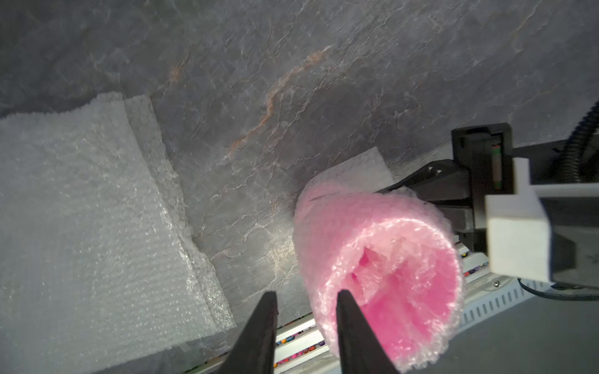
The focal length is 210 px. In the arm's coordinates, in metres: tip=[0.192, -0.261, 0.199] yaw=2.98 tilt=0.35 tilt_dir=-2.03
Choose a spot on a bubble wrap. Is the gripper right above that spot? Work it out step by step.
Bubble wrap: pixel (352, 232)
Where the gripper would land: (286, 205)
Error right in the picture ≈ 0.031 m
Error up in the picture ≈ 0.022 m (measured in the arm's xy plane; from this camera angle, the point appears below the landing spot)
Picture right, in the arm's axes = (cos(yaw), sin(yaw)) = (cos(2.98), sin(2.98)) = (-0.987, 0.161)
Picture up, in the arm's axes = (-sin(yaw), cos(yaw)) = (-0.161, -0.987)
Move = error right × picture right + error up × picture up = 0.031 × (-0.987, 0.161) + 0.022 × (-0.161, -0.987) = (-0.034, -0.017) m
New position = tip + move = (0.192, -0.261) + (-0.034, -0.017) = (0.158, -0.278) m
Distance to move = √((-0.034)² + (-0.017)²) = 0.038 m
Lined up (within 0.02 m)? 0.038 ≥ 0.02, so no
